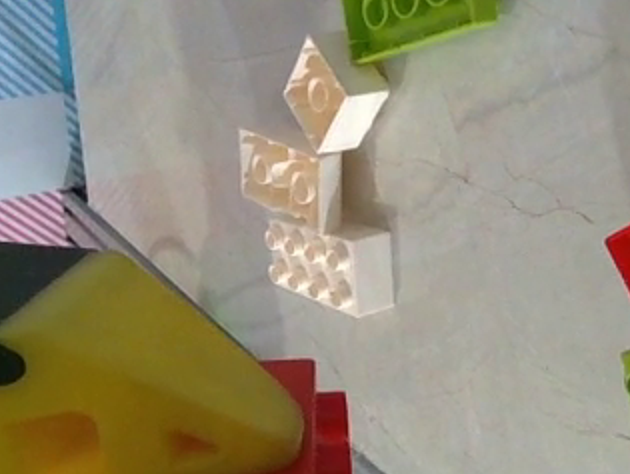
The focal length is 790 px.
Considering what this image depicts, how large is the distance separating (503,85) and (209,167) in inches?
8.76

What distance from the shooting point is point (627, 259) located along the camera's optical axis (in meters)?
0.198

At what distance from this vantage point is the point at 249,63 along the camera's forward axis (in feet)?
1.242

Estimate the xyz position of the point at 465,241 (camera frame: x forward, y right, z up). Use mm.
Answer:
(279, 52, -2)

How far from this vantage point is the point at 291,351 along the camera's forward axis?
404 mm

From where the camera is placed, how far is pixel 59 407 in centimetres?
8.5

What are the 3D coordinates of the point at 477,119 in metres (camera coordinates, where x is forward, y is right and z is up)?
(0.263, 0.052, 0.038)

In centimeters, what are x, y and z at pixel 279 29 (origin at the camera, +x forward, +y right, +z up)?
(35.1, -1.6, 9.0)

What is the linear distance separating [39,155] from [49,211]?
0.053m

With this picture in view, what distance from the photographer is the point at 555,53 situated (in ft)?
0.762

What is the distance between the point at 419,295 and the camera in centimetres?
30.7

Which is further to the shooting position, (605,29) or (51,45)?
(51,45)

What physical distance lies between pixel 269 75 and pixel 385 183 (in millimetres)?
91

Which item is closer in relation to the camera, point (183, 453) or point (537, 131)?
point (183, 453)

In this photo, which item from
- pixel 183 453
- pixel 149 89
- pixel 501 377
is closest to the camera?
pixel 183 453

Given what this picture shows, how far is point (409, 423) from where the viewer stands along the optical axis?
12.98 inches

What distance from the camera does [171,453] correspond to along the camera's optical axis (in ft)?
0.294

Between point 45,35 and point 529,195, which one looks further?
point 45,35

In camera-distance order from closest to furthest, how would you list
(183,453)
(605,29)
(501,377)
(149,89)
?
(183,453), (605,29), (501,377), (149,89)

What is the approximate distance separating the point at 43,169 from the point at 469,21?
53.9 cm

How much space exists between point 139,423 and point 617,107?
0.175m

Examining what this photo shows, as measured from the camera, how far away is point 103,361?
0.085m

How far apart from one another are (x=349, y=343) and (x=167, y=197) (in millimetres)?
196
